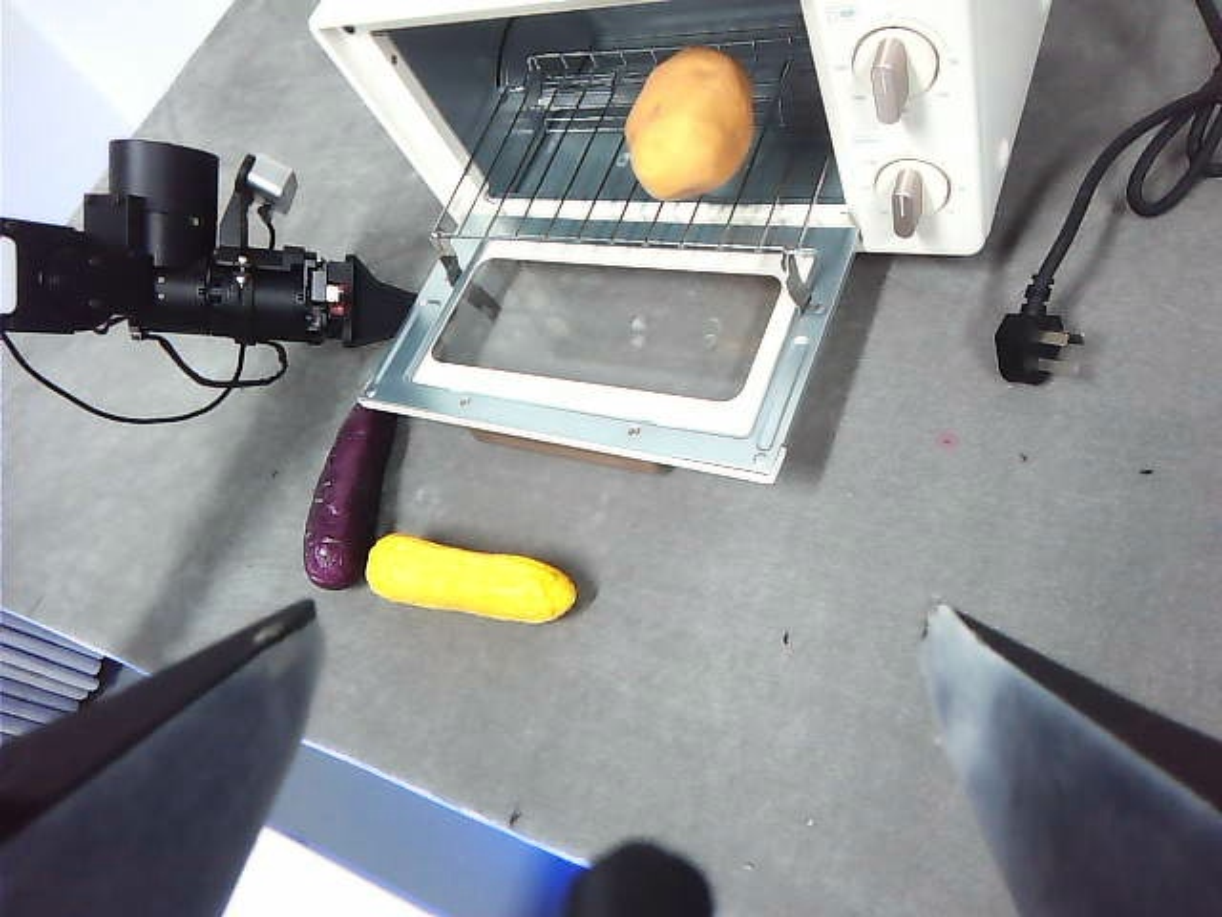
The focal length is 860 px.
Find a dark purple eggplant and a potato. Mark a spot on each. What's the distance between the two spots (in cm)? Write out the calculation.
Dark purple eggplant: pixel (348, 495), depth ≈ 54.3 cm
Potato: pixel (690, 123), depth ≈ 43.8 cm
Offset across the image ≈ 28.4 cm
Depth offset = 54.3 - 43.8 = 10.5 cm
Total distance = √(offset across the image² + depth offset²) = √(28.4² + 10.5²) = 30.3 cm
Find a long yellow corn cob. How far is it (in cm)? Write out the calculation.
Position in the image: (470, 579)
Opposite edges: (467, 611), (477, 551)
Span in pixels = √((477 - 467)² + (611 - 551)²) = 61 px
True span ≈ 3.4 cm
Distance from the camera = focal length × true span / span in pixels = 860 × 3.4 / 61 = 47.9 cm
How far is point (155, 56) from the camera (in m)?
0.998
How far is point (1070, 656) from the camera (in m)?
0.384
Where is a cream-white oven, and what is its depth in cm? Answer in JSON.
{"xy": [955, 117], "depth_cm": 39.1}
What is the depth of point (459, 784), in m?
0.457
